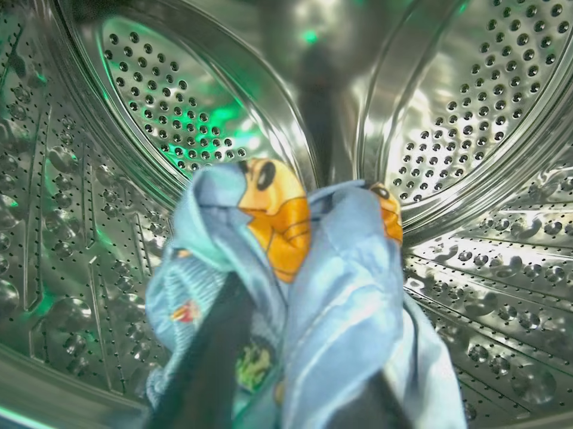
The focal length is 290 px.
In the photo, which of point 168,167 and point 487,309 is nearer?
point 487,309

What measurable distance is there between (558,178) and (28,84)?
0.49 meters

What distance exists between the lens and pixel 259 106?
31.5 cm

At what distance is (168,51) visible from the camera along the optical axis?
290mm

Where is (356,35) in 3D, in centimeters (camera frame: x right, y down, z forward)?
(6.2, -16.0, 25.4)

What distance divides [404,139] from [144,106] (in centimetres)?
28.9

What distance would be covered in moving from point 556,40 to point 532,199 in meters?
0.15

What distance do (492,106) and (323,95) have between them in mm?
177

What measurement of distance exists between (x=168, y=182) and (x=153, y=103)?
93 mm

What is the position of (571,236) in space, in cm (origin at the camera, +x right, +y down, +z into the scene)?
(24.4, 1.9, 24.1)

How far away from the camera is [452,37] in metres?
0.26

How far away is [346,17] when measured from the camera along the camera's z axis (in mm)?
246

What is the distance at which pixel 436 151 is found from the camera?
0.33 m

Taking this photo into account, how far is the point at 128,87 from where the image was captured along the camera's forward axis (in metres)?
0.30

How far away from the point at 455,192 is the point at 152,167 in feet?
1.19

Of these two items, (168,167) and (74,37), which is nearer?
(74,37)

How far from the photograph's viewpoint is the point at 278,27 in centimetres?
25.7

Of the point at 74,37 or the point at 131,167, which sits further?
the point at 131,167

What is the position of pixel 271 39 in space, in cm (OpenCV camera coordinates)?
(-1.4, -16.2, 26.5)

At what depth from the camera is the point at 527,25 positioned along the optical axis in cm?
25.0

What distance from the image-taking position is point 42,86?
250mm
